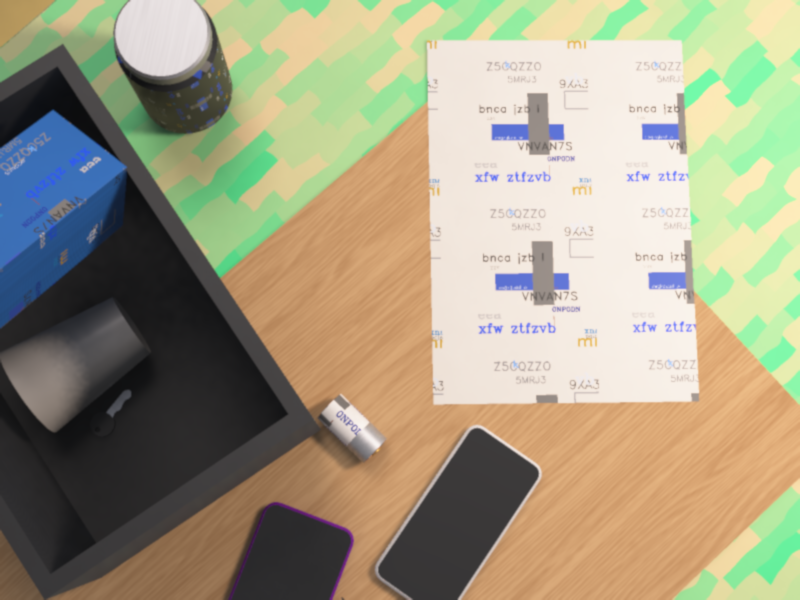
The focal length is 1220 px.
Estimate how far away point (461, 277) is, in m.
0.966
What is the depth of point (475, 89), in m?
0.989
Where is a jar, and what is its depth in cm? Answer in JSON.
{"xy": [173, 62], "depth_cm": 84.9}
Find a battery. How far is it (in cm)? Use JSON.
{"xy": [352, 428], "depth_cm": 92.0}
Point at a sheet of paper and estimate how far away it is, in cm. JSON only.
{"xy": [560, 222], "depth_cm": 97.5}
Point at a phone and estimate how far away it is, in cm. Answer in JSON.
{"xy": [459, 519], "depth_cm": 93.1}
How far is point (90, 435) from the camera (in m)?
0.935
